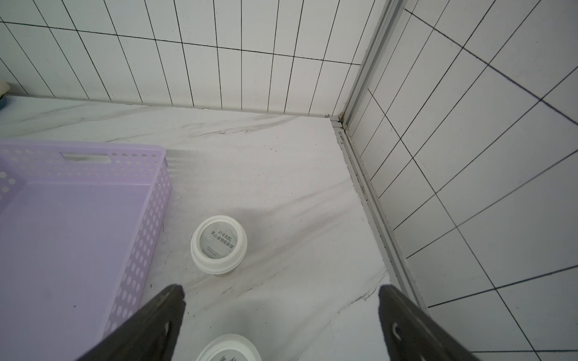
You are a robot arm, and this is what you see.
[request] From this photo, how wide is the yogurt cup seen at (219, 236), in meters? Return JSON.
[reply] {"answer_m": 0.070}
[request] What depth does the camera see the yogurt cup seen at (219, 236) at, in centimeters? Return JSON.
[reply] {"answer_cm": 27.7}
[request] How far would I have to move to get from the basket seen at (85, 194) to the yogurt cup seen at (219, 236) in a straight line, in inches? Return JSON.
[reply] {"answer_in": 10.6}
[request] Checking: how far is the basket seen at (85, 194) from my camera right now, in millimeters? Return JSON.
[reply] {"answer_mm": 349}
